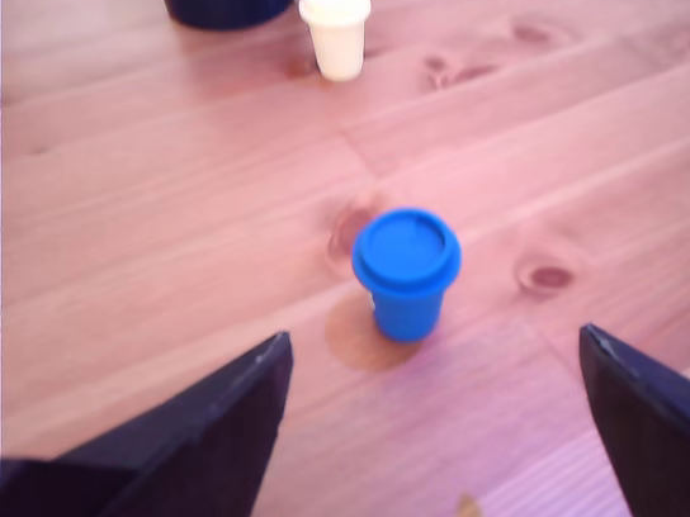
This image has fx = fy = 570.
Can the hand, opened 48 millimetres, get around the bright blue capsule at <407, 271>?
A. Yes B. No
A. Yes

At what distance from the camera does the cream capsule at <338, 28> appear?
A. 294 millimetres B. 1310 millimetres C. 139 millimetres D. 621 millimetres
A. 294 millimetres

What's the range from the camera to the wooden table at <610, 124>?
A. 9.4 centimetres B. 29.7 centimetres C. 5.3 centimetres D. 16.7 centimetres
B. 29.7 centimetres

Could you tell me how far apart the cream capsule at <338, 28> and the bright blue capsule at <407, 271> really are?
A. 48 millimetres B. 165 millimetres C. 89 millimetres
B. 165 millimetres

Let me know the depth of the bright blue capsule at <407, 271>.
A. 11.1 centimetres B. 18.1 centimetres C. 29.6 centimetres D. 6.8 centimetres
B. 18.1 centimetres

